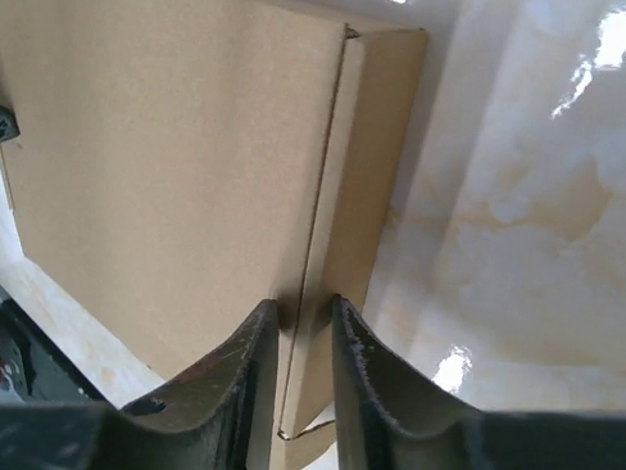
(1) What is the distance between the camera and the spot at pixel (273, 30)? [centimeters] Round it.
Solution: 12 cm
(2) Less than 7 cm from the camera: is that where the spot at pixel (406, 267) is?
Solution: no
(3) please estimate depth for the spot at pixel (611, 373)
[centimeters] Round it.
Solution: 13 cm
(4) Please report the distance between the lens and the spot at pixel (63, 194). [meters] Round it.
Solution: 0.22 m
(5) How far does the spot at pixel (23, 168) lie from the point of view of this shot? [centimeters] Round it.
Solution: 24 cm
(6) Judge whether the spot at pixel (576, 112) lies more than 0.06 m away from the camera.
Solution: yes
